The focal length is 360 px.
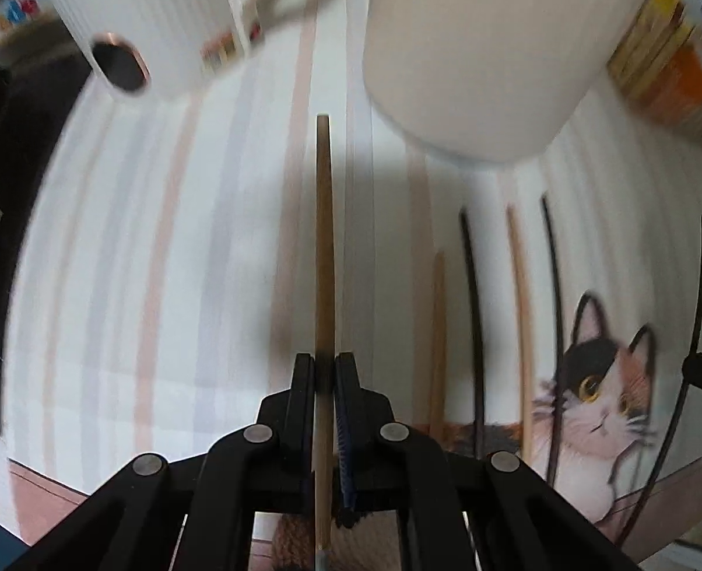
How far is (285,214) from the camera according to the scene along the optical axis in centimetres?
21.0

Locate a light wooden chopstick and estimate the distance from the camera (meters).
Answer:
[323,235], 0.137 meters

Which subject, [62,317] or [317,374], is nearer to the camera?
[317,374]

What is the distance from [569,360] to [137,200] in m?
0.306

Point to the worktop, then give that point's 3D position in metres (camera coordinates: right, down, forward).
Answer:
[179,247], at (-0.106, -0.023, 0.202)

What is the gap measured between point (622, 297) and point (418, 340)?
162mm

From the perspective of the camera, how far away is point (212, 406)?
18.1cm

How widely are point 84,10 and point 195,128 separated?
129 millimetres

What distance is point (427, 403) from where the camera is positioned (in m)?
0.186

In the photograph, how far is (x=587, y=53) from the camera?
121 millimetres

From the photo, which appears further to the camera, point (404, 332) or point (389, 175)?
point (389, 175)

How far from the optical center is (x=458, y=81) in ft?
0.520

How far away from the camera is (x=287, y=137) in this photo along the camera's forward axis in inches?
8.82

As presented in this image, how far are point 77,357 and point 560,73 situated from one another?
13.04 inches

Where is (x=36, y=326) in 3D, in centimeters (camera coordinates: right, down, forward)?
(-22.7, 3.4, 18.3)

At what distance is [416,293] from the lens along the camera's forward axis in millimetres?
201

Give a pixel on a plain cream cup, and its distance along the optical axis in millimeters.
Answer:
[499,19], 113 millimeters

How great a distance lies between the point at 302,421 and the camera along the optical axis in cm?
8.2

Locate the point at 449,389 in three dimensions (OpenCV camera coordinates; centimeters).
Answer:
(5.5, 5.8, 18.8)
